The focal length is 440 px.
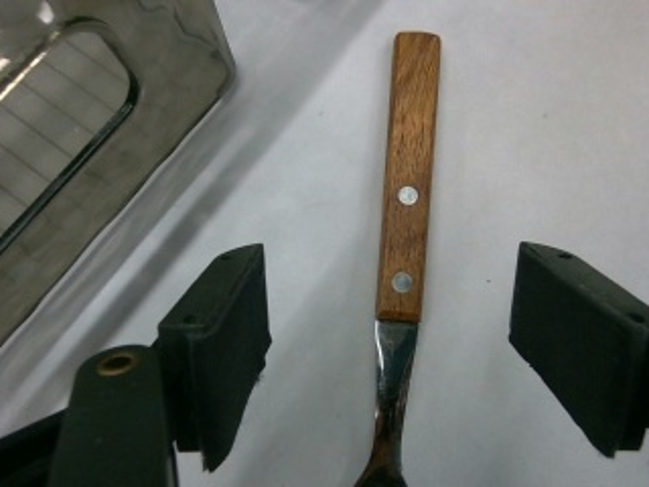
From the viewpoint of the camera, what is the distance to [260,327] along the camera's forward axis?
0.308 feet

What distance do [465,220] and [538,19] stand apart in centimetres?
8.5

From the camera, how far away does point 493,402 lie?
0.421 feet

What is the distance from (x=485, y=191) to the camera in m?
0.144

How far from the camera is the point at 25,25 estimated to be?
0.084 meters

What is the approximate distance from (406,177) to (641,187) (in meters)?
0.083

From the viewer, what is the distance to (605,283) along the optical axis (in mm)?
75

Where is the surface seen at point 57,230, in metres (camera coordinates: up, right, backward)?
(0.004, -0.073, -0.125)

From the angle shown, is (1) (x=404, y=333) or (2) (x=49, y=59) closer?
(2) (x=49, y=59)

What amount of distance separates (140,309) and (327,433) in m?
0.068

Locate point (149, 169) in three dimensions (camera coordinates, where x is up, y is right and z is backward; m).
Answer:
(0.024, -0.056, -0.144)

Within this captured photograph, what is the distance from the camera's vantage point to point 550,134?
0.148 metres

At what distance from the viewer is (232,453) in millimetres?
129

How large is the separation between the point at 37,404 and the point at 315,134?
0.387 feet

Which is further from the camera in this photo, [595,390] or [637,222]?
[637,222]

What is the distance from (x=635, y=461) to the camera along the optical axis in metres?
0.120

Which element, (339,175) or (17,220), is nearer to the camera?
(17,220)

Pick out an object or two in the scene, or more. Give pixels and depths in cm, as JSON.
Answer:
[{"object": "riveted wooden handle", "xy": [408, 177], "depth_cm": 13.5}]
